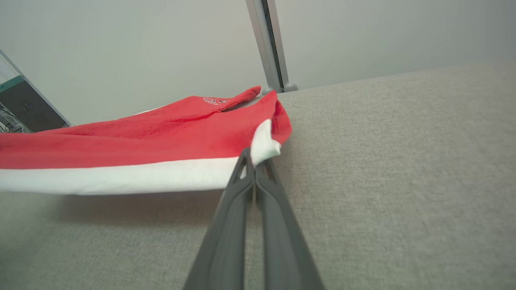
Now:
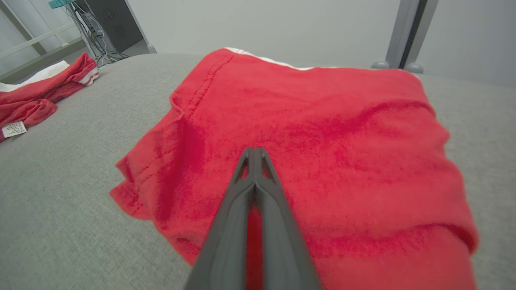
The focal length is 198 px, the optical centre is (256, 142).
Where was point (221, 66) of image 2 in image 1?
[89, 137]
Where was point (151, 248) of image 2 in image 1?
[54, 279]
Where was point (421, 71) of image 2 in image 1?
[296, 87]
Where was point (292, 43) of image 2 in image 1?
[197, 92]
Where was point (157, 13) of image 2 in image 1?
[70, 96]
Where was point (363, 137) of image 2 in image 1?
[163, 156]
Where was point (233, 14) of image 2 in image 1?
[140, 81]
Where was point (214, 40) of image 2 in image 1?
[132, 106]
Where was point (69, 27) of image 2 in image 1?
out of view
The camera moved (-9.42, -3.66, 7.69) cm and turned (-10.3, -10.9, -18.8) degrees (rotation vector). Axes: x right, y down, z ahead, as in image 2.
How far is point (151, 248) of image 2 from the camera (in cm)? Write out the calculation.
In image 1: (54, 279)
Lens distortion: too large to triangulate
Estimated depth ~ 11.8 cm
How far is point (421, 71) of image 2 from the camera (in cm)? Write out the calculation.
In image 1: (296, 87)
Lens distortion: too large to triangulate
Estimated depth ~ 43.7 cm
